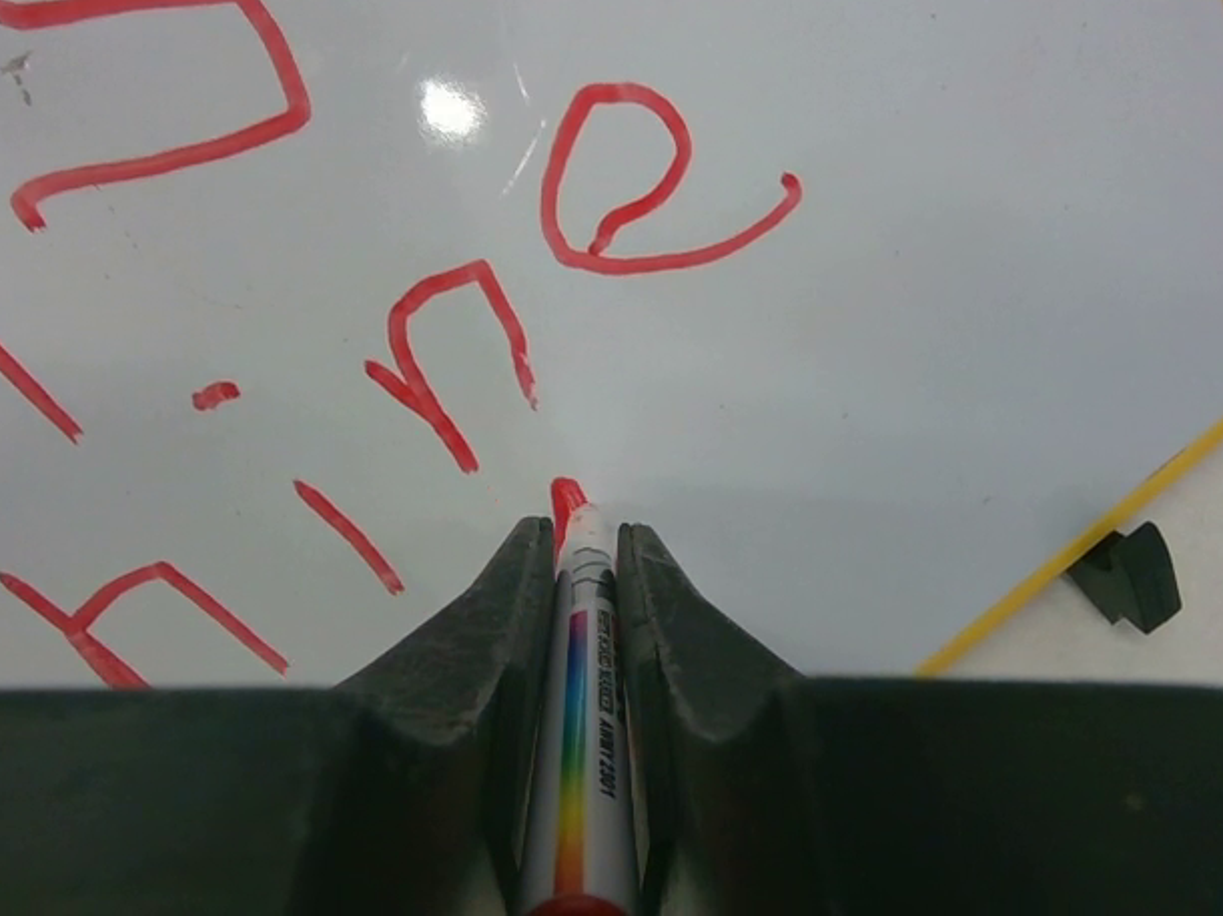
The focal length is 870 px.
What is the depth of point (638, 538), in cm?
13.2
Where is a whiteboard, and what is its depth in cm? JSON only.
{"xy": [921, 255], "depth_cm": 18.9}
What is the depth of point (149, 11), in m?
0.136
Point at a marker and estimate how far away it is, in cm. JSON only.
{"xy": [576, 696], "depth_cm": 10.0}
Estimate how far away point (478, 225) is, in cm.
16.2
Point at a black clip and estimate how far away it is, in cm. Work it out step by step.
Location: (1129, 574)
Edges: (1101, 539), (1169, 621)
Size in pixels = √((1169 − 1101)² + (621 − 539)²) = 107 px
Physical size ≈ 2.9 cm
Depth = focal length × physical size ÷ size in pixels = 870 × 2.9 ÷ 107 = 23.6 cm
